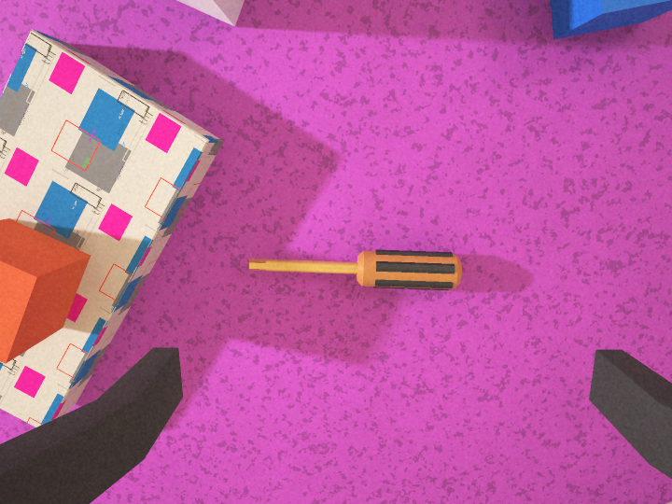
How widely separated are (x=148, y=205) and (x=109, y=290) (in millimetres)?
53

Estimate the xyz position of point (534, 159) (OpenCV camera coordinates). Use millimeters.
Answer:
(114, -53, 271)

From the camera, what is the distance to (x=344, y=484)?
31.5 cm

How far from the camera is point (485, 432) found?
307mm

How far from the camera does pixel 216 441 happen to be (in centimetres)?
30.9

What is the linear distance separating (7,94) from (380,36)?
19.4cm

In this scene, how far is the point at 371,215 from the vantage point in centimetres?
27.8

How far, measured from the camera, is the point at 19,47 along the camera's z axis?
260mm

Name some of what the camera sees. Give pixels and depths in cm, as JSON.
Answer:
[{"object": "screwdriver", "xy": [382, 269], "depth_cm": 26.2}, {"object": "cube", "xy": [35, 287], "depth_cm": 20.9}, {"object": "box", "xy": [91, 199], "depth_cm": 24.5}]

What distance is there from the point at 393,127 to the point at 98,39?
6.71 inches

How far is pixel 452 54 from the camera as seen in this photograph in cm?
25.9

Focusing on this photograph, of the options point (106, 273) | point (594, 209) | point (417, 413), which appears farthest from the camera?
point (417, 413)

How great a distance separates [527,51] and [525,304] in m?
0.146

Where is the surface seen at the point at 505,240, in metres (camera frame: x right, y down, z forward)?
(0.101, -0.007, 0.281)

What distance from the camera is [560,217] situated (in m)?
0.278

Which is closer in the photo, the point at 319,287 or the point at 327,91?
the point at 327,91

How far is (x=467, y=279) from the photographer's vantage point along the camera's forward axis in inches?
11.25

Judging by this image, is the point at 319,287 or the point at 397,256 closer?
the point at 397,256
